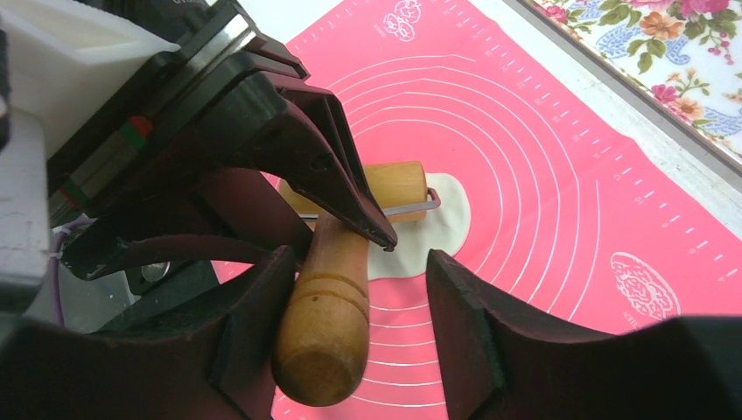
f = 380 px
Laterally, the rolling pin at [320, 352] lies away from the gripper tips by 0.9 cm left.
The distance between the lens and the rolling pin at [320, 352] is 9.8 cm.
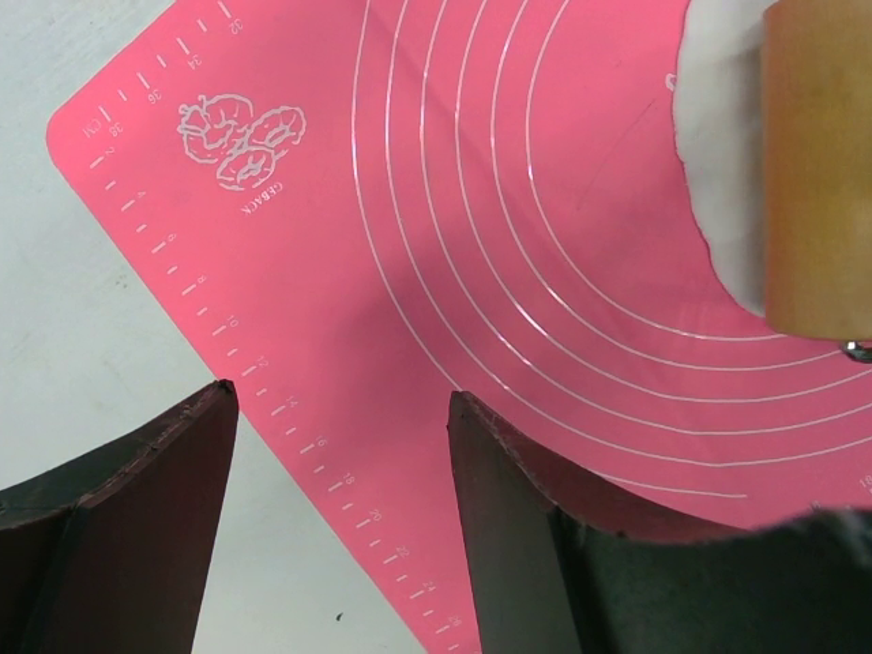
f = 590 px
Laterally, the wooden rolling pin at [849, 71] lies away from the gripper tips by 12.9 cm right.
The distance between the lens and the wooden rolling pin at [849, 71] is 14.8 cm.
